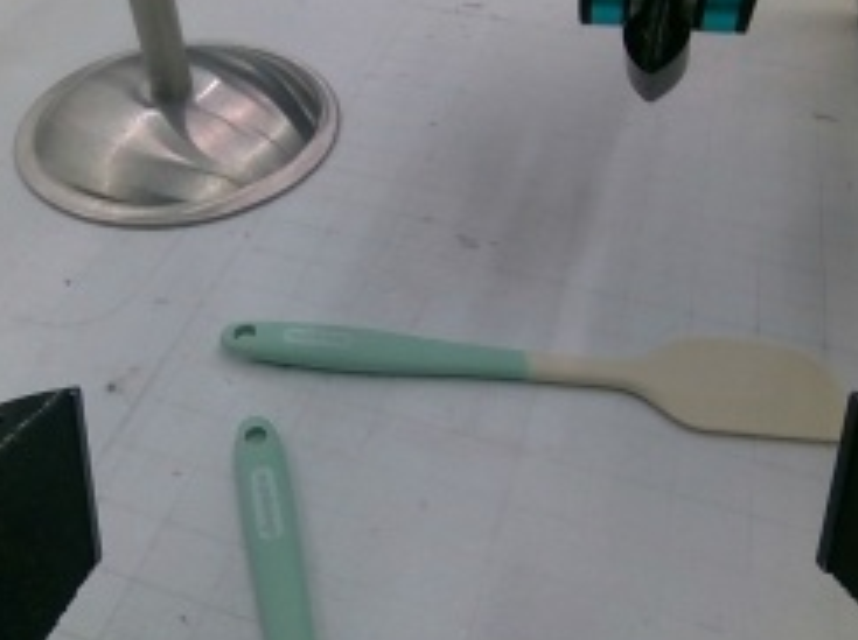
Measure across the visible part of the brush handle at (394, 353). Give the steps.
True span ≈ 10.5 cm
Edge pixels: (222, 338), (525, 365)
Apparent span = √((525 − 222)² + (365 − 338)²) = 304 px
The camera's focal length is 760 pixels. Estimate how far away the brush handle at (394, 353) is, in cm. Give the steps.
Depth = focal length × true span / apparent span = 760 × 10.5 / 304 = 26.2 cm
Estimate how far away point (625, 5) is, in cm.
20.7
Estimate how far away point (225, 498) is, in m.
0.233
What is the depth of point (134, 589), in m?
0.215
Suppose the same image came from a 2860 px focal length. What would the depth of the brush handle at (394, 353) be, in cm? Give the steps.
Depth = focal length × true span / apparent span = 2860 × 10.5 / 304 = 98.8 cm
